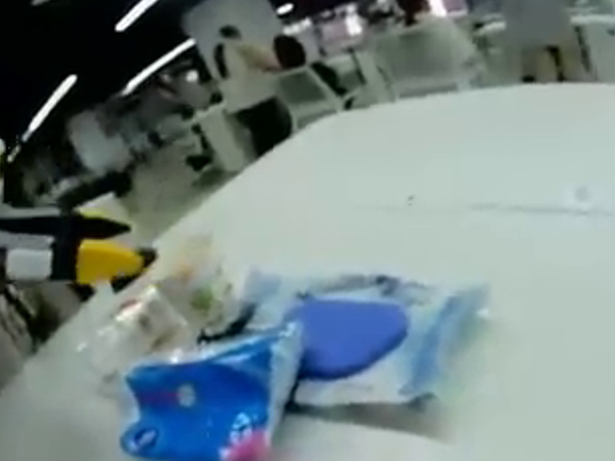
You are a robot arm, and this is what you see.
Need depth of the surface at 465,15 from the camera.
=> 2.83 m
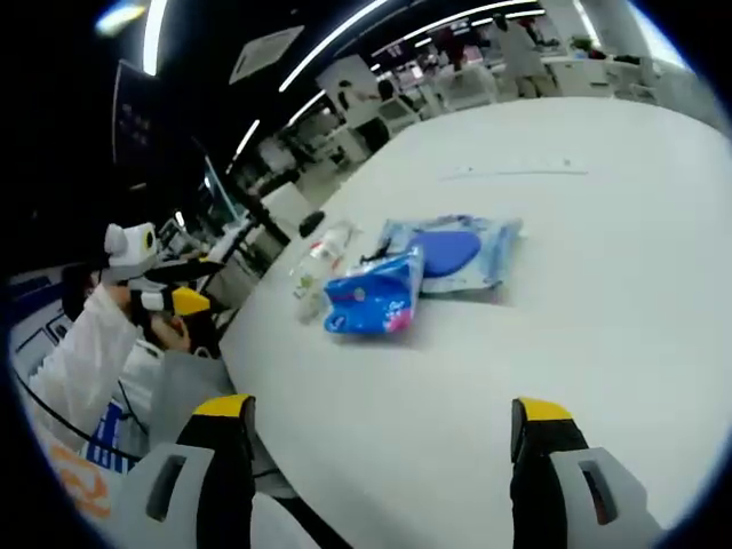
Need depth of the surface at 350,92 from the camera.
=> 2.40 m
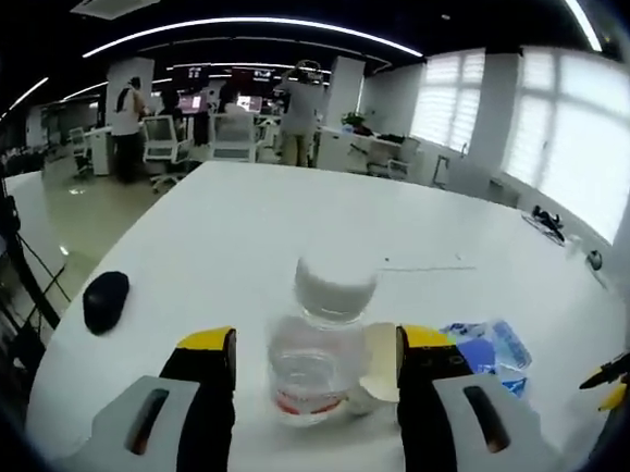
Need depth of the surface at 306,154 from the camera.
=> 2.64 m
